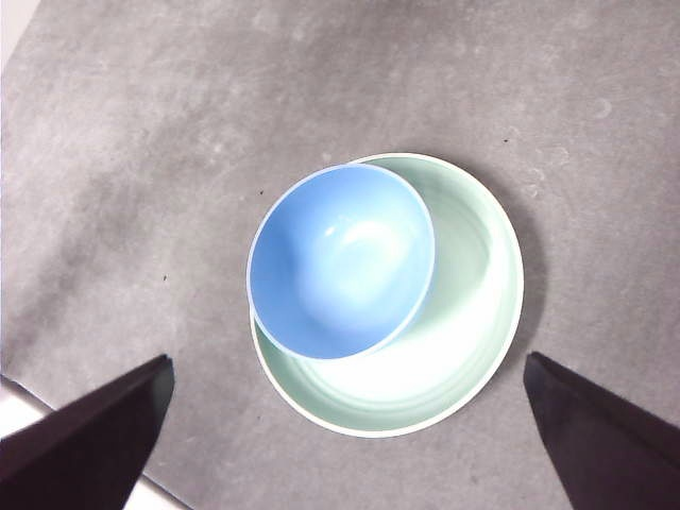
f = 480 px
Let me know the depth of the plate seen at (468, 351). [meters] Roughly 0.313 m
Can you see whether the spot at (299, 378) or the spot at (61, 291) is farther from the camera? The spot at (61, 291)
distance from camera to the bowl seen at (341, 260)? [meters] Roughly 0.373 m
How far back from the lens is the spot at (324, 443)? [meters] Roughly 0.338 m
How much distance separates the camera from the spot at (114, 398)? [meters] Roughly 0.097 m
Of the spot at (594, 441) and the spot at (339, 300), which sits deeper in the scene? The spot at (339, 300)
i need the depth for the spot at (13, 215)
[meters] Roughly 0.581 m
